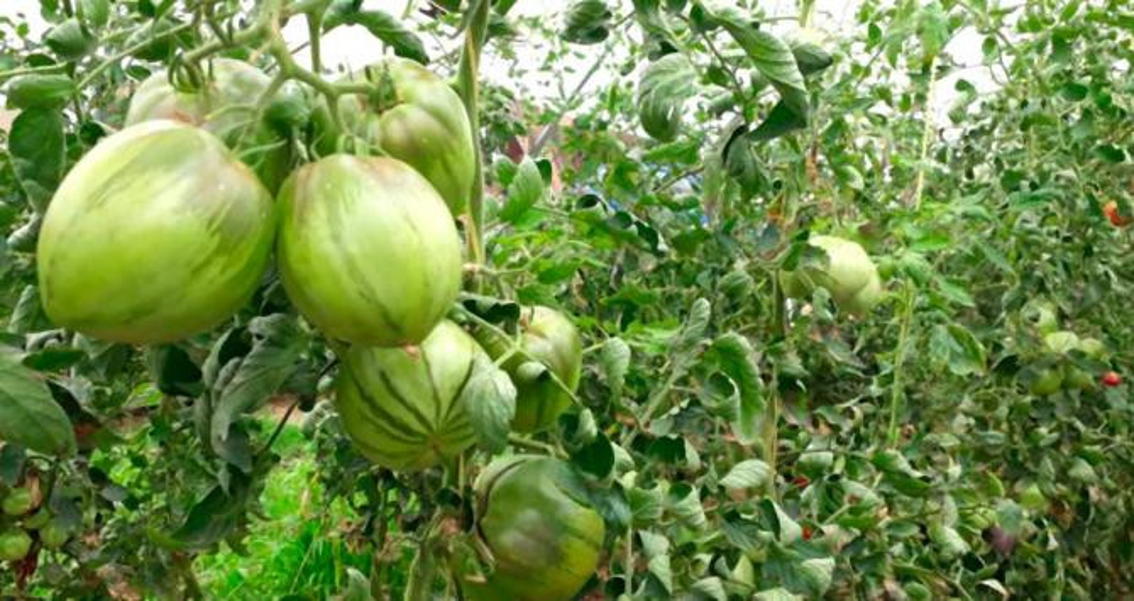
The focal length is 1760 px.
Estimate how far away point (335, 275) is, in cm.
62.6
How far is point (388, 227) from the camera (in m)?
0.630
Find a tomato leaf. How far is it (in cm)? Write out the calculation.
Location: (38, 153)
Edge pixels: (38, 109), (39, 212)
Apparent size = √((39 − 38)² + (212 − 109)²) = 103 px
Actual size ≈ 4.1 cm
Distance = focal length × actual size ÷ apparent size = 1760 × 4.1 ÷ 103 = 70.1 cm
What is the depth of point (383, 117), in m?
0.720
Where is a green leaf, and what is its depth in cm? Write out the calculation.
Location: (254, 380)
Edge pixels: (217, 454), (288, 315)
Apparent size = √((288 − 217)² + (454 − 315)²) = 156 px
Actual size ≈ 6.2 cm
Distance = focal length × actual size ÷ apparent size = 1760 × 6.2 ÷ 156 = 69.9 cm
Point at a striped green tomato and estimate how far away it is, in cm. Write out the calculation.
Location: (154, 236)
Edge pixels: (43, 302), (254, 176)
Apparent size = √((254 − 43)² + (302 − 176)²) = 246 px
Actual size ≈ 8.5 cm
Distance = focal length × actual size ÷ apparent size = 1760 × 8.5 ÷ 246 = 60.8 cm
